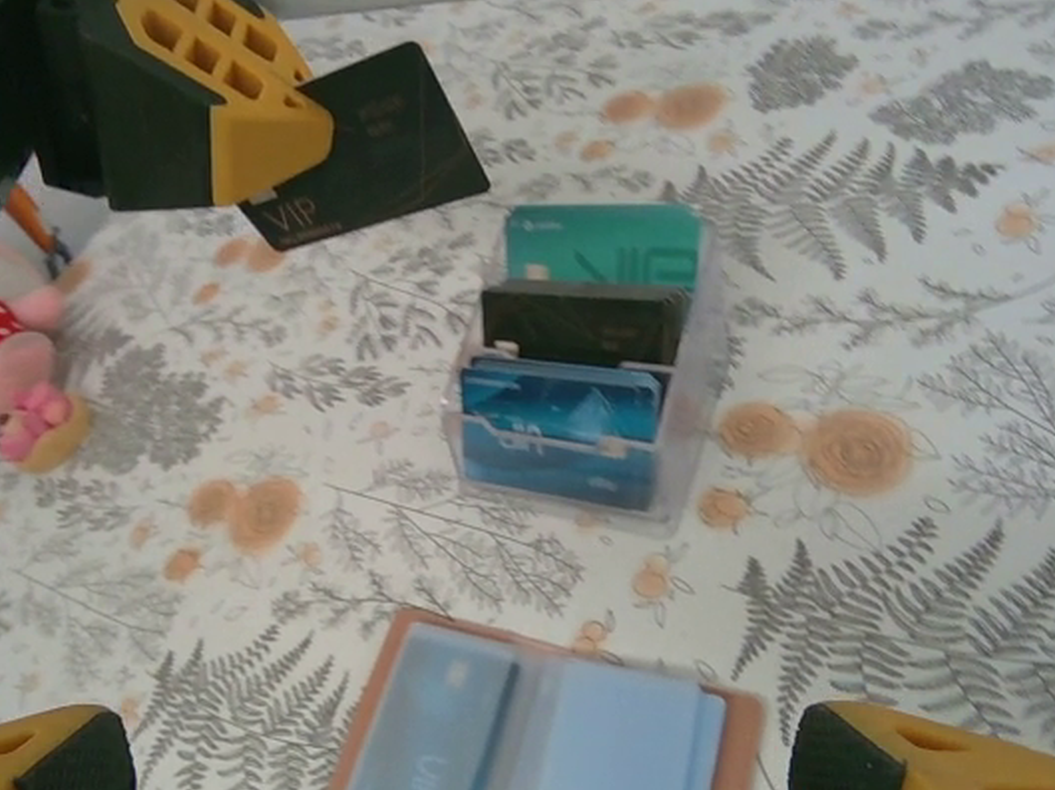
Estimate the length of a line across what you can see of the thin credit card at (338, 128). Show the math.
Actual span: about 4.9 cm
Opposite edges: (318, 77), (375, 222)
Span in pixels = sqrt((375 - 318)^2 + (222 - 77)^2) = 156 px
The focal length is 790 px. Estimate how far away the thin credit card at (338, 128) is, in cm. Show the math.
Distance = focal length * actual span / span in pixels = 790 * 4.9 / 156 = 24.8 cm
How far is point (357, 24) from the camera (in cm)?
68.8
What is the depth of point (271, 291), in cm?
53.4
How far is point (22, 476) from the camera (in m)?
0.541
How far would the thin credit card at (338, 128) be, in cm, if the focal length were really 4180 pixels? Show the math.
Distance = focal length * actual span / span in pixels = 4180 * 4.9 / 156 = 131.3 cm
